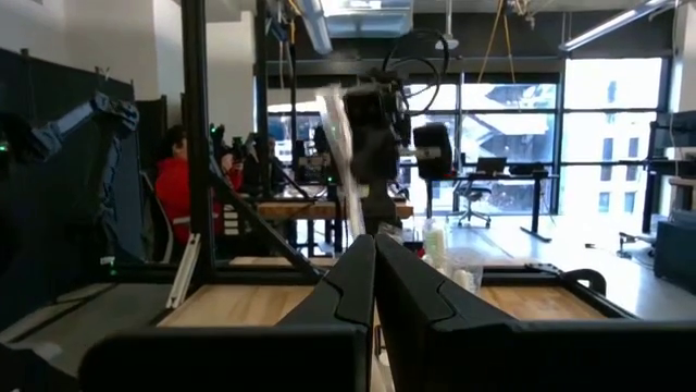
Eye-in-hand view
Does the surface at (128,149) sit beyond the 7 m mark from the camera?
no
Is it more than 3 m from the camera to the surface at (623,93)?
yes
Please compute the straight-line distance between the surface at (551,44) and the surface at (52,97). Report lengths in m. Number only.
5.06
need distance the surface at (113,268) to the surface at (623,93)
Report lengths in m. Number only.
5.45
